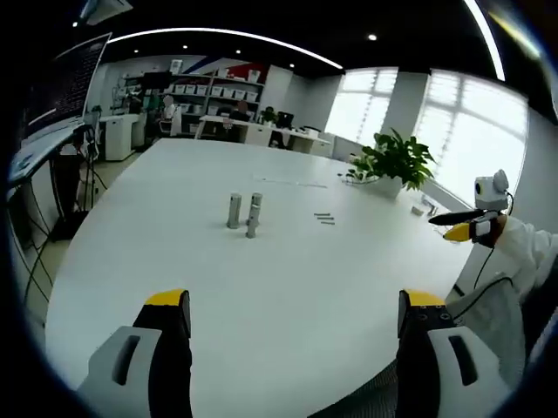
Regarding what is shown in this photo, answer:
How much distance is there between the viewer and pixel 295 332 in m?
0.19

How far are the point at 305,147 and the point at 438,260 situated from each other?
10.536ft

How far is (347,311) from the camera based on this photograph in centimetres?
23.1

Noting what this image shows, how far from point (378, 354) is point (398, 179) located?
2.714 feet

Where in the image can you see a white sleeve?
(523,262)

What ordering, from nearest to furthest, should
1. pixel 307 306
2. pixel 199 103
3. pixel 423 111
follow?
pixel 307 306, pixel 423 111, pixel 199 103

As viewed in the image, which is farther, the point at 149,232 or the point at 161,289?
the point at 149,232

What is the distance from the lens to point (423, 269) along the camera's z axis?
36.9cm

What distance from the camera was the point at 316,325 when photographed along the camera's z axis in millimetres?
203

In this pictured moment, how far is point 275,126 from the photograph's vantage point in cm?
336.2

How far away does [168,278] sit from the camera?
0.20 meters

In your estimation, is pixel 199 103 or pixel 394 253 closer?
pixel 394 253

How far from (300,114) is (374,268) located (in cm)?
567.0

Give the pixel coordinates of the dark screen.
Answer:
(74,78)

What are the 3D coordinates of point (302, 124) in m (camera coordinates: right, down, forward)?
(0.327, -2.573, 4.990)

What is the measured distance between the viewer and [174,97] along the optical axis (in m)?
3.53

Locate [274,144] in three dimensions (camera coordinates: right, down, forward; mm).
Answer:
(-374, -1514, 3932)

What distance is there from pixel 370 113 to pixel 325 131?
137.7 cm

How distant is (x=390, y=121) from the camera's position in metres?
2.42
